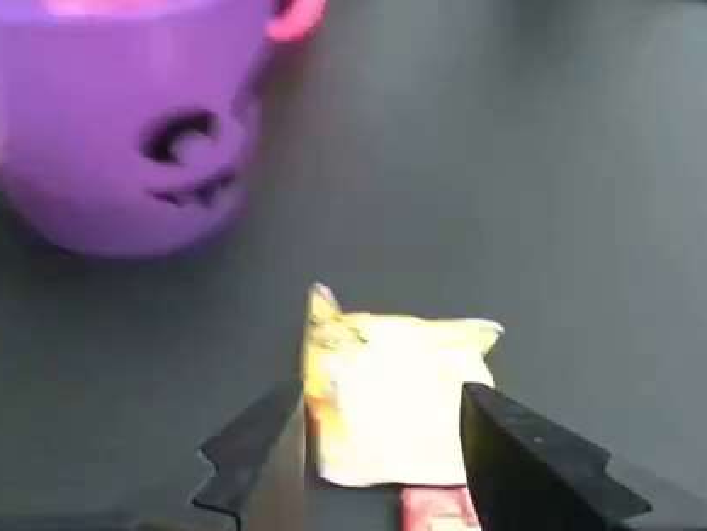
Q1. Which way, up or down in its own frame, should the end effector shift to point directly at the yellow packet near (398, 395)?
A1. down

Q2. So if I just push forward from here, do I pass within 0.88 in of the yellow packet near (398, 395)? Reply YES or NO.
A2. NO.

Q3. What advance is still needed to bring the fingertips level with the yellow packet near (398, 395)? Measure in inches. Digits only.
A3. 3.3

